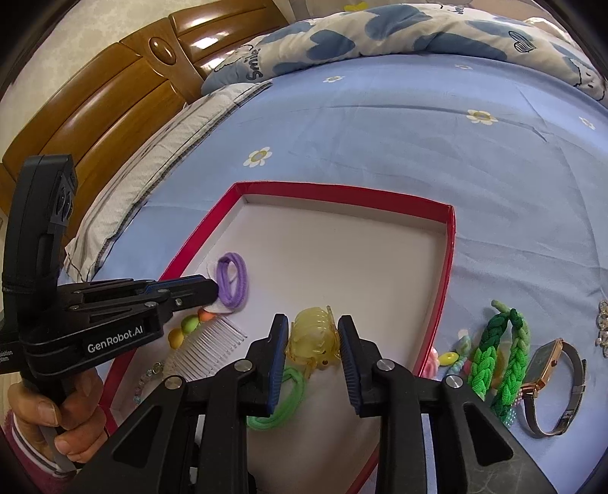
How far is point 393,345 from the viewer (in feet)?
0.407

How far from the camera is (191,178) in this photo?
1.169ft

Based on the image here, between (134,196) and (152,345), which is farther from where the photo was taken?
(134,196)

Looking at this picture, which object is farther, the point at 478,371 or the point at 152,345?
the point at 152,345

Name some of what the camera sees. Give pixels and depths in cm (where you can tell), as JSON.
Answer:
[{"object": "red-rimmed white tray", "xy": [448, 243], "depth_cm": 12.5}, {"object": "wooden headboard", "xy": [95, 102]}, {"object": "watch", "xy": [547, 364]}, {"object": "green hair tie", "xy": [283, 405]}, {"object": "purple hair tie", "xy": [233, 283]}]

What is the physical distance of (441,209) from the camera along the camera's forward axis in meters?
0.138

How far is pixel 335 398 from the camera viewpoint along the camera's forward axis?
0.117 meters

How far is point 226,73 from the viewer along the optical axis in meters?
0.596

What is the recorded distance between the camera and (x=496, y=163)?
0.163 meters

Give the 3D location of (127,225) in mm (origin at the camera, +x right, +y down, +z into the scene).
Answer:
(-386, -76, 382)

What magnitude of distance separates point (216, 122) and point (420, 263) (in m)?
0.594

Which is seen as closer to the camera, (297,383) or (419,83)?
(297,383)

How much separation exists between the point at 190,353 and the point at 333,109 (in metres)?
0.375

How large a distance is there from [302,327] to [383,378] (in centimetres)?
5.7

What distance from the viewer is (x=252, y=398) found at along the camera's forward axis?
6.5 centimetres

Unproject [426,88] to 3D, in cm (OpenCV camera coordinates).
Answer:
(19.8, -29.2, 28.0)

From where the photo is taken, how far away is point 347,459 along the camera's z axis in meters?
0.093

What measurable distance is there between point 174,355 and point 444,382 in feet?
0.583
